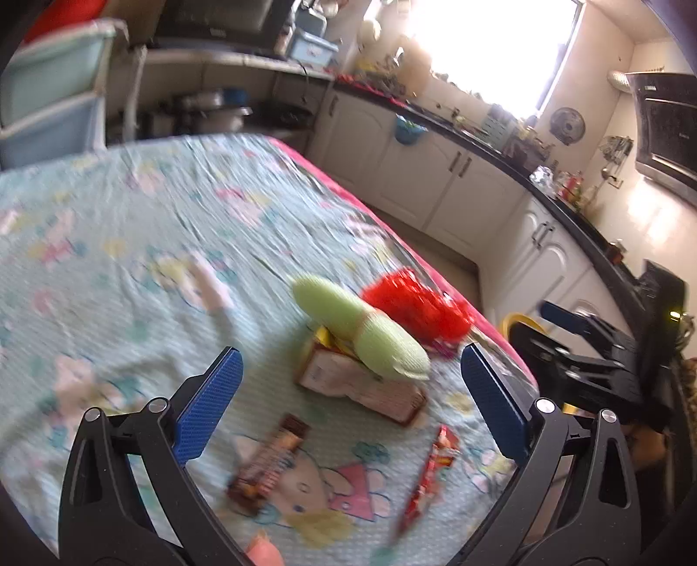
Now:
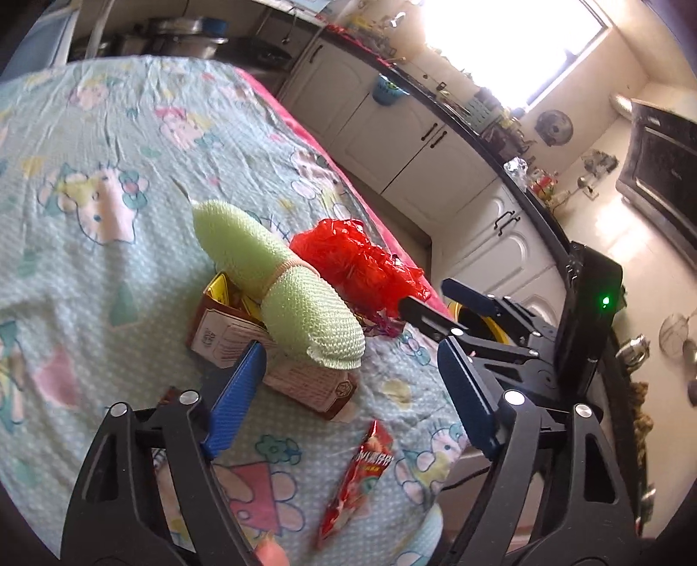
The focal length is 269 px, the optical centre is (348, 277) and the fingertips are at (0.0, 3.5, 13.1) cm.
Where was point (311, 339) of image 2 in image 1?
[395, 366]
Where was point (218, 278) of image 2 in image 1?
[320, 329]
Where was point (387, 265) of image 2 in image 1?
[438, 303]
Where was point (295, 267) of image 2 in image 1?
[375, 315]
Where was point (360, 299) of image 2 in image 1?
[420, 332]
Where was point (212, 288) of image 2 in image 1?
[319, 337]
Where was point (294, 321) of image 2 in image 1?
[380, 353]
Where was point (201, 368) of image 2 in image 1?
[308, 397]
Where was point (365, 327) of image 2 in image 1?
[428, 353]
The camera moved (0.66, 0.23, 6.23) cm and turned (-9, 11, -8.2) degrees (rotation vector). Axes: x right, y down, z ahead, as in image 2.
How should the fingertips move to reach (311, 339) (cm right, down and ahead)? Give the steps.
Match in image 1: (395, 366)
Lens distortion: too large to triangulate
Estimated depth ≈ 10.4 cm
Right of the camera = (x − centre x) × depth / focal length = (311 − 348) × 10.4 / 269 = -1.4 cm
Down from the camera = (y − centre y) × depth / focal length = (339 − 277) × 10.4 / 269 = 2.4 cm
From the fingertips = (right, down, depth) − fingertips = (-1.4, 2.4, 10.4) − (0.0, 3.5, 13.1) = (-1.4, -1.1, -2.7) cm
Between the fingers? maybe
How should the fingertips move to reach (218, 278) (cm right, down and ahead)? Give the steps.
Match in image 1: (320, 329)
Lens distortion: too large to triangulate
Estimated depth ≈ 12.4 cm
Right of the camera ≈ -6.5 cm
Down from the camera ≈ 0.1 cm
From the fingertips = (right, down, depth) − fingertips = (-6.5, 0.1, 12.4) − (0.0, 3.5, 13.1) = (-6.5, -3.4, -0.7) cm
Between the fingers? no
